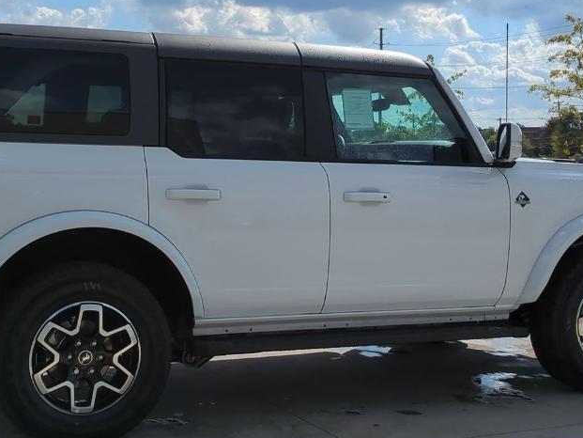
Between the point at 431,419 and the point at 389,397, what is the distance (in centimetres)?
55

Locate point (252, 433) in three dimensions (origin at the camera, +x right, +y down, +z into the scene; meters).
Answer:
(-0.21, 1.15, 4.68)

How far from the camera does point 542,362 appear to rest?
225 inches

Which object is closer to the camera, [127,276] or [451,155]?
[127,276]

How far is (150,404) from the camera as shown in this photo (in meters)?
4.41

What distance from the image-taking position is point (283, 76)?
4.88 m

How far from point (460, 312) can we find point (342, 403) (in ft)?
2.97

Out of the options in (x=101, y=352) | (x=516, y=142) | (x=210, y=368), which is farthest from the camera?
(x=210, y=368)

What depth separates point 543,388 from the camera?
5822 mm

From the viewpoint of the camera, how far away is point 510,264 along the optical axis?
17.5 feet

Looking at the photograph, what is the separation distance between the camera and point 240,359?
6577mm

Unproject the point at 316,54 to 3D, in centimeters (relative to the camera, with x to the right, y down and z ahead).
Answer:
(14, -94, 500)

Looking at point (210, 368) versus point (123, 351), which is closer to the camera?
point (123, 351)

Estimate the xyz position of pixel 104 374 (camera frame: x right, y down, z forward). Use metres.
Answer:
(-0.94, 0.78, 4.36)

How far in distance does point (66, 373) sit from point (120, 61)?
5.27ft

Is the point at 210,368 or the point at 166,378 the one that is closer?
the point at 166,378

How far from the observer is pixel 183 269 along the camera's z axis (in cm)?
444

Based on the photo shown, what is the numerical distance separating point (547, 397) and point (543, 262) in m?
0.87

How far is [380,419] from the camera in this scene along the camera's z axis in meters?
5.00

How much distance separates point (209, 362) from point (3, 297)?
245cm

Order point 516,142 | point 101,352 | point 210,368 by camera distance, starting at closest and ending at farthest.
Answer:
point 101,352
point 516,142
point 210,368

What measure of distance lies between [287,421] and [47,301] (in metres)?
1.59

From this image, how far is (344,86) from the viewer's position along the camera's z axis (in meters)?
5.05
